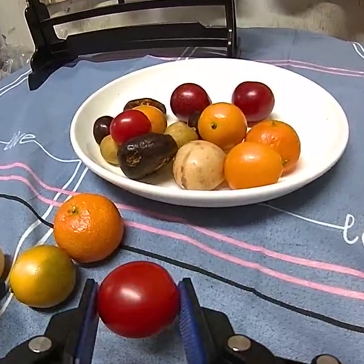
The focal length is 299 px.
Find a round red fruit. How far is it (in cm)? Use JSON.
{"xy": [138, 298], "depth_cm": 11.0}
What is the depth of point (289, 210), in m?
0.191
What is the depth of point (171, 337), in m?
0.151
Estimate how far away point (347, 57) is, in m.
0.336
